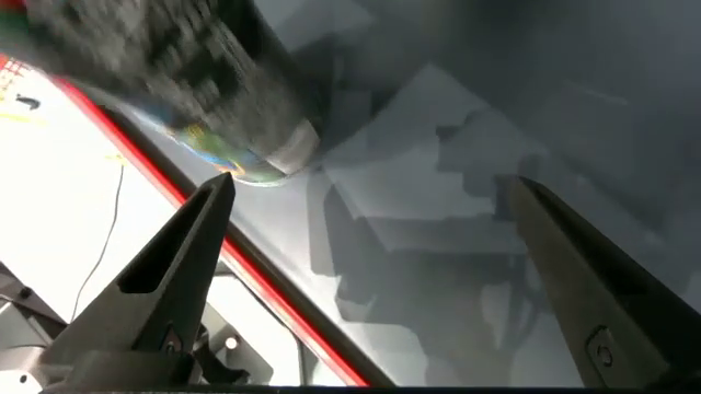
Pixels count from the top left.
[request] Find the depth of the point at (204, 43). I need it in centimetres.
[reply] 8.5 centimetres.
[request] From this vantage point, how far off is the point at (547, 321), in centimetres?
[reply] 18.6 centimetres.
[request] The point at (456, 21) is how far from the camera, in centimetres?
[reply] 21.8 centimetres.
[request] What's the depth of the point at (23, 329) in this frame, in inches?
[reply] 13.5 inches.
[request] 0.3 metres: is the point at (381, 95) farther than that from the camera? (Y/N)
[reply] N.
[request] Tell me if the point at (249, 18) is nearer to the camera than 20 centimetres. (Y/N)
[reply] Y.
